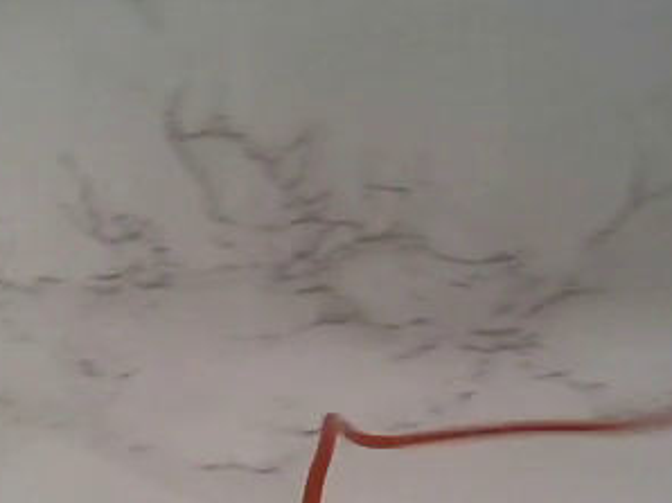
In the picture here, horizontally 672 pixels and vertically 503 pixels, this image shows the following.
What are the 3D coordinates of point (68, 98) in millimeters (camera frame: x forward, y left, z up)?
(188, 56, 32)

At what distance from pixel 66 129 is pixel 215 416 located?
0.221ft

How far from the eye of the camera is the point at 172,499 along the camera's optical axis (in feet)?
0.584

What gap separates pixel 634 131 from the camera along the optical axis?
0.176 m

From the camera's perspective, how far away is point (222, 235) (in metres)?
0.182

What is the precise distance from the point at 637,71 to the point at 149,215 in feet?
0.325

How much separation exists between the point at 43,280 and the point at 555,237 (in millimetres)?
104

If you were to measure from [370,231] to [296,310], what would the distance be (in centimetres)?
2.2

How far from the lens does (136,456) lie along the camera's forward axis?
0.180 m

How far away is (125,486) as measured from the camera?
0.588ft

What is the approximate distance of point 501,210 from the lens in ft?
0.581

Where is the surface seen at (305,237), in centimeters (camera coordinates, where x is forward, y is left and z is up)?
(18.0, 0.6, 0.2)

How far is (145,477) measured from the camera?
0.179 meters

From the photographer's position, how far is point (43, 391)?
0.183m

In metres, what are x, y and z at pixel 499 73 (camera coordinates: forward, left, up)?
(0.179, -0.031, 0.034)

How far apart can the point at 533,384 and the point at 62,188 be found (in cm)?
10.4

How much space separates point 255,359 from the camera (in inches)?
7.05
